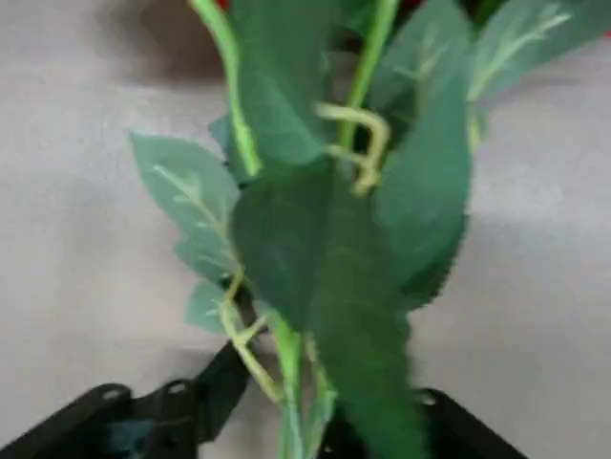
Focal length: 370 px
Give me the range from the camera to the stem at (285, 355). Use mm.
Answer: about 127 mm
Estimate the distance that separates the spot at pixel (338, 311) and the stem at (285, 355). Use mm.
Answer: about 52 mm
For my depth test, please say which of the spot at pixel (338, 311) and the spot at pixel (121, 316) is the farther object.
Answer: the spot at pixel (121, 316)
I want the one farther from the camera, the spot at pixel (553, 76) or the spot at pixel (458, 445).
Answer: the spot at pixel (553, 76)
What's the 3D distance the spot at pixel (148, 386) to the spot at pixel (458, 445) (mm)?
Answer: about 124 mm
